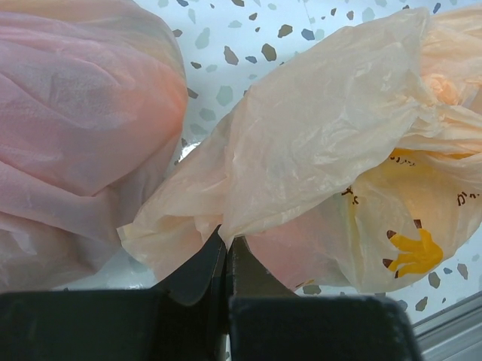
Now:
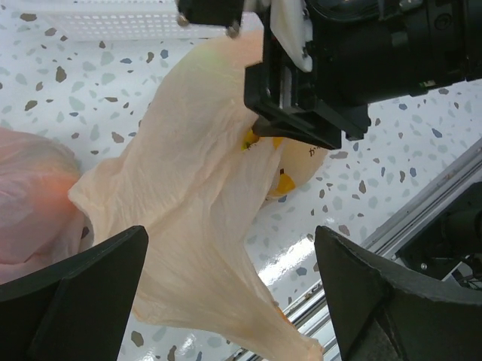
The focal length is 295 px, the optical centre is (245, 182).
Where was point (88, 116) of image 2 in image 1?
[200, 13]
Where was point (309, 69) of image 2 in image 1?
out of view
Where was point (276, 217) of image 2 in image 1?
hidden
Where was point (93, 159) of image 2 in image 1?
[194, 74]
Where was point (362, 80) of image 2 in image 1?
out of view
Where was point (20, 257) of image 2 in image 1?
[92, 186]
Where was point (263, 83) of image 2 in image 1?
moved
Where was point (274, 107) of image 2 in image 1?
moved
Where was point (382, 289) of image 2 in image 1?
on the gripper
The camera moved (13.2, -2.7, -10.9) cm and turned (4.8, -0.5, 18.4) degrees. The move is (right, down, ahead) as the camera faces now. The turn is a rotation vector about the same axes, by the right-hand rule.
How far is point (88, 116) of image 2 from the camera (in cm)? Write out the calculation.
Match in image 1: (200, 13)
Lens distortion: small
Corrected for the turn = (200, 13) rotated by (-4.8, 0.5, -18.4) degrees = (159, 65)
Disparity in x = 159 - 88 = 71 px
Pixels from centre = 159 - 245 = -86 px
Depth = (focal length · move right - pixels from centre · move ahead) / disparity = (295 · 13.2 - (-86) · (-10.9)) / 71 = (3894 - 937.4) / 71 = 2956.6 / 71 = 41.6 cm
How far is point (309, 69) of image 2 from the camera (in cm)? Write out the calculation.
Match in image 1: out of view, so can't triangulate
Depth by eye ≈ 14.1 cm
